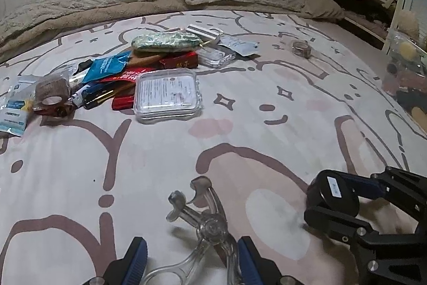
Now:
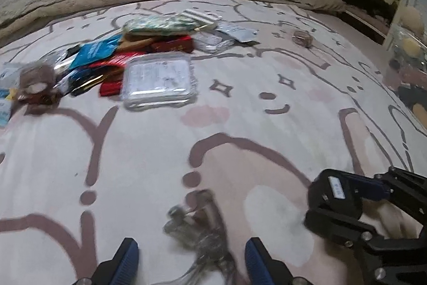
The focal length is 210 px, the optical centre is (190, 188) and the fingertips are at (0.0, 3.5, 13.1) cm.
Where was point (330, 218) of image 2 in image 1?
[327, 216]
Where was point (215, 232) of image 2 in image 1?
[216, 216]
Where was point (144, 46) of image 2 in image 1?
[153, 62]
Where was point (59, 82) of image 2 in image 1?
[73, 95]
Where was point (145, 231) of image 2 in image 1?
[157, 232]
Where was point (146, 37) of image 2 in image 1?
[153, 54]
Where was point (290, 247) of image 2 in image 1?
[287, 243]
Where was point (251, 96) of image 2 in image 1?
[252, 108]
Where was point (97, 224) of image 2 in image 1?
[114, 224]
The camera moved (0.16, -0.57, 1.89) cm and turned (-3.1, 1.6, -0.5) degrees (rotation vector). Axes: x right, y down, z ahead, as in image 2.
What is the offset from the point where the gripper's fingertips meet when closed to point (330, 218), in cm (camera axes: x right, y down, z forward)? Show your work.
Match in image 1: (327, 216)
Lens distortion: too large to triangulate
Depth by eye ≈ 11.6 cm
Right of the camera ≈ 9.3 cm
Down from the camera ≈ 2.0 cm
Offset = (right, down, depth) - fingertips = (9.3, 2.0, 11.6) - (0.0, 3.5, 13.1) = (9.3, -1.5, -1.5) cm
Between the fingers? no
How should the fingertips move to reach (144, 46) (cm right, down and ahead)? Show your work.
Match in image 1: (153, 62)
Lens distortion: too large to triangulate
Depth by eye ≈ 23.0 cm
Right of the camera ≈ -6.1 cm
Down from the camera ≈ -19.1 cm
Offset = (right, down, depth) - fingertips = (-6.1, -19.1, 23.0) - (0.0, 3.5, 13.1) = (-6.1, -22.6, 9.9) cm
Between the fingers? no
